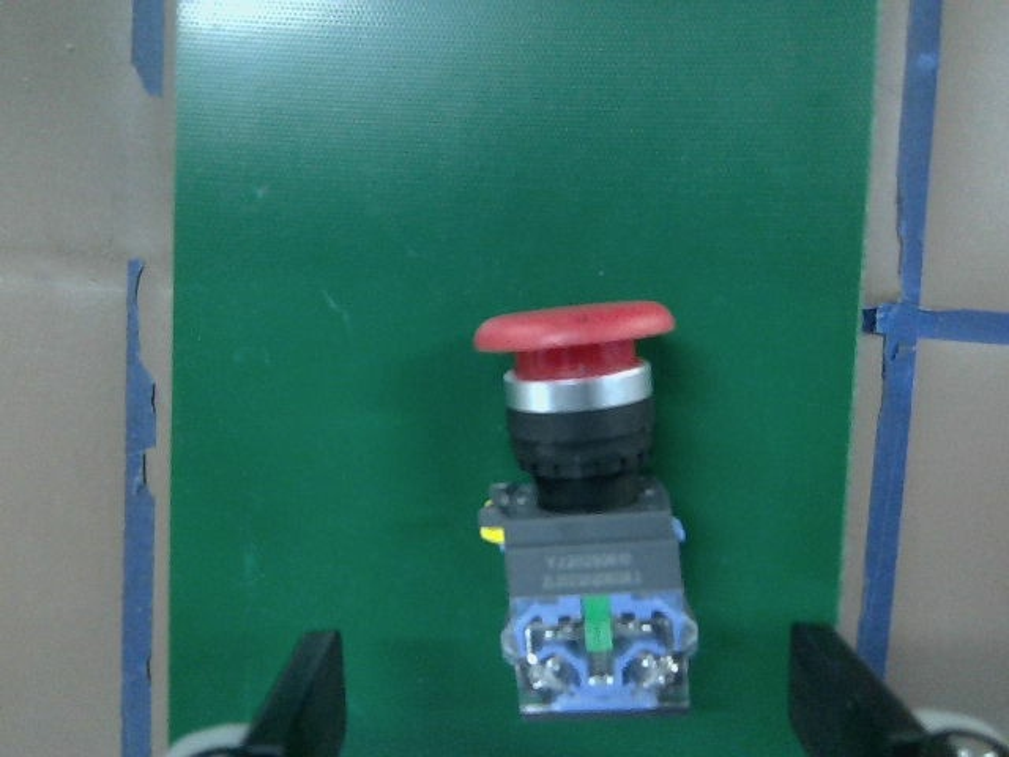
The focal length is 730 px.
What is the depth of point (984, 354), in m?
0.228
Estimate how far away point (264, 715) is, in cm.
11.4
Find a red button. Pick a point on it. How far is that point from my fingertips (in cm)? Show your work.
Where the fingertips would meet: at (561, 642), depth ≈ 16.0 cm
Red button: at (579, 339), depth ≈ 13.9 cm
Forward = object depth - fingertip depth = 13.9 - 16.0 = -2.1 cm
Right of the fingertips ≈ 0.2 cm
Down from the fingertips ≈ -6.5 cm
Straight-line distance = √(forward² + right² + down²) = √((-2.1)² + 0.2² + (-6.5)²) = 6.8 cm
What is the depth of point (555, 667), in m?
0.143
